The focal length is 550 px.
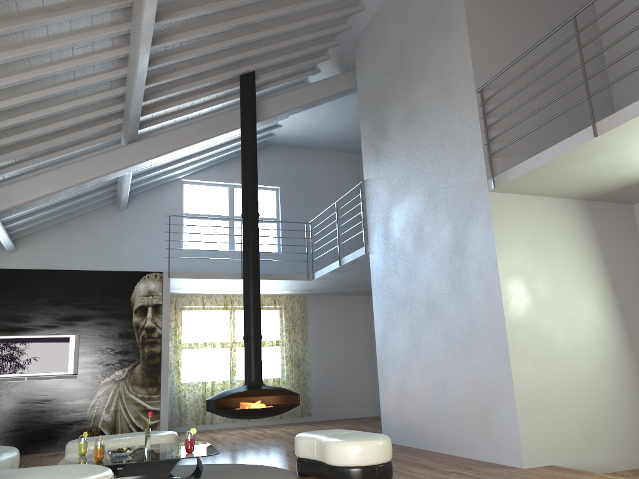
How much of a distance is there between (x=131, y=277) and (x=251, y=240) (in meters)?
2.57

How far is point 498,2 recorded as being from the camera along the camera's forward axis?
602 centimetres

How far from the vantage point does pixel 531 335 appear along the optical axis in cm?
509

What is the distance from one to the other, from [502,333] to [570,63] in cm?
326

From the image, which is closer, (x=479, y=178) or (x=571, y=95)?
(x=479, y=178)

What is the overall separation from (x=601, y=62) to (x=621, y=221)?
75.9 inches

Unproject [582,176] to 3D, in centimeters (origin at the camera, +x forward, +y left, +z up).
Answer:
(504, -239, 57)

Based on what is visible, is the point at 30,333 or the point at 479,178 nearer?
the point at 479,178

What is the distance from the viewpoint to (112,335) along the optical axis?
8.39 m

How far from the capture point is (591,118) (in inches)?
165

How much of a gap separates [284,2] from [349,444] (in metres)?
4.99

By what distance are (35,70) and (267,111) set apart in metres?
3.64

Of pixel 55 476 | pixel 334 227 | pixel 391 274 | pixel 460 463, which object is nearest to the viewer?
pixel 55 476

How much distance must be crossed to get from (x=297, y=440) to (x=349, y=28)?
19.1 ft

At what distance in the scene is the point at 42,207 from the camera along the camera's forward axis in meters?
9.07

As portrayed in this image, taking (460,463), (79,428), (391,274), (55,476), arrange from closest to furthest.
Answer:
(55,476) → (460,463) → (391,274) → (79,428)

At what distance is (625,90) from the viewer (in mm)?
6161

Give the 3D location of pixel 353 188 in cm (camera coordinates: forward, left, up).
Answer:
(822, -51, 76)

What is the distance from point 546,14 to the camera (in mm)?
6261

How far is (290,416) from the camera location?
16.3m

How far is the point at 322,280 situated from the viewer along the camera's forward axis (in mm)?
9847

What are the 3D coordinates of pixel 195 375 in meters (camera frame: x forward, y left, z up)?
(15.08, 3.38, -3.70)

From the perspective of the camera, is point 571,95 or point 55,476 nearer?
point 55,476
